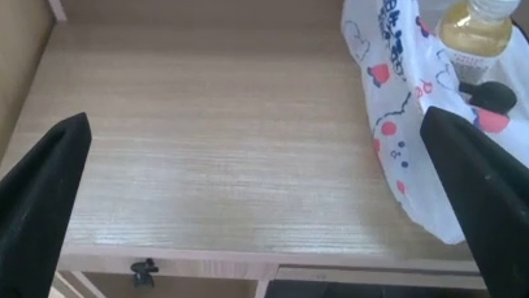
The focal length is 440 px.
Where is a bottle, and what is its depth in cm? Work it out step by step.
Position in the image: (476, 24)
Opposite edges: (456, 4), (508, 45)
Apparent size = √((508 - 456)² + (45 - 4)²) = 66 px
Real size ≈ 5.8 cm
Distance from the camera = focal length × real size / apparent size = 440 × 5.8 / 66 = 38.7 cm
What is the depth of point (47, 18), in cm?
57.7
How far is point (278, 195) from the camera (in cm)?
44.0
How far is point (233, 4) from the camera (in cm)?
60.5
